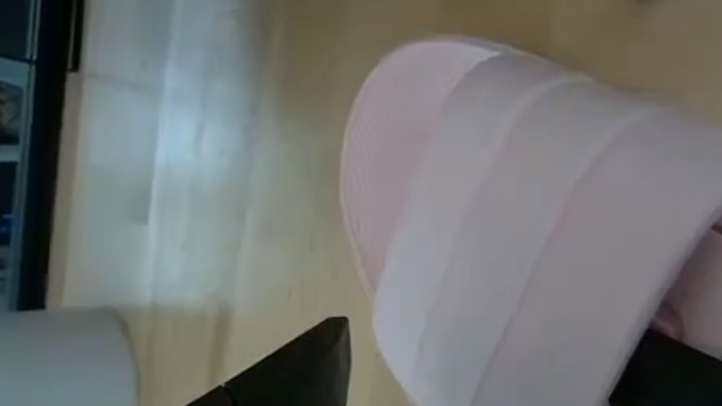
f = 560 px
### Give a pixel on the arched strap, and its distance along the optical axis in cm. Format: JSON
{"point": [544, 257], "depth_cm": 9.9}

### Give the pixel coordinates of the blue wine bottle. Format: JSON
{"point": null}

